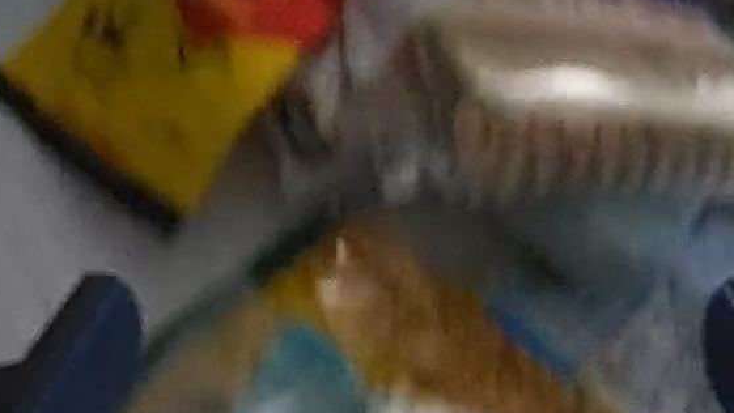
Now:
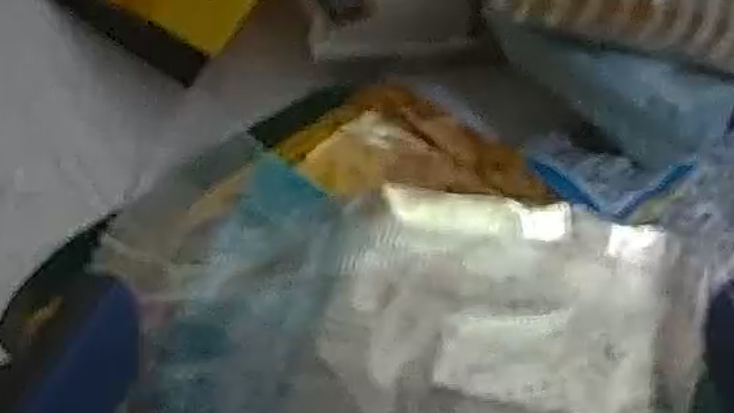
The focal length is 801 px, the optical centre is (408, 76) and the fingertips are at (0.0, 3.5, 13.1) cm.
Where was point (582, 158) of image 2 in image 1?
[541, 292]
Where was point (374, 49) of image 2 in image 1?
[339, 183]
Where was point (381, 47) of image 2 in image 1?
[345, 182]
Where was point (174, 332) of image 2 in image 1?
out of view
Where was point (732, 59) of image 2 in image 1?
[690, 194]
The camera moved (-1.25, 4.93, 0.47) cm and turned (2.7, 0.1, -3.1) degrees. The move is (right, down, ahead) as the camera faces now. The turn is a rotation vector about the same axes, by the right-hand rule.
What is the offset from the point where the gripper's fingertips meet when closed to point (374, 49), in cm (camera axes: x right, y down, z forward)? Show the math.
In image 1: (339, 183)
Lens distortion: small
Without the rotation = (339, 183) rotated by (-2.7, -0.1, 3.1) degrees = (330, 218)
Shift in y = 218 - 49 = 169 px
Pixels from centre = 218 - 76 = 142 px
Depth = (focal length * move down - pixels from centre * move ahead) / shift = (801 * 4.93 - 142 * 0.47) / 169 = (3948.93 - 66.74) / 169 = 3882.19 / 169 = 23.0 cm
Right of the camera = (x - centre x) * depth / focal length = (374 - 408) * 23.0 / 801 = -1.0 cm
Down from the camera = (y - centre y) * depth / focal length = (49 - 76) * 23.0 / 801 = -0.8 cm
Offset = (right, down, depth) - fingertips = (-1.0, -0.8, 23.0) - (0.0, 3.5, 13.1) = (-1.0, -4.3, 9.9) cm
Between the fingers? no
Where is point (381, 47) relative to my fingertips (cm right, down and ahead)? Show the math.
In image 1: (345, 182)
Lens distortion: small
Without the rotation = (345, 182) rotated by (-2.7, -0.1, 3.1) degrees = (336, 217)
Shift in y = 217 - 47 = 170 px
Pixels from centre = 217 - 76 = 141 px
Depth = (focal length * move down - pixels from centre * move ahead) / shift = (801 * 4.93 - 141 * 0.47) / 170 = (3948.93 - 66.27) / 170 = 3882.66 / 170 = 22.8 cm
Right of the camera = (x - centre x) * depth / focal length = (381 - 408) * 22.8 / 801 = -0.8 cm
Down from the camera = (y - centre y) * depth / focal length = (47 - 76) * 22.8 / 801 = -0.8 cm
Offset = (right, down, depth) - fingertips = (-0.8, -0.8, 22.8) - (0.0, 3.5, 13.1) = (-0.8, -4.3, 9.7) cm
Between the fingers? no
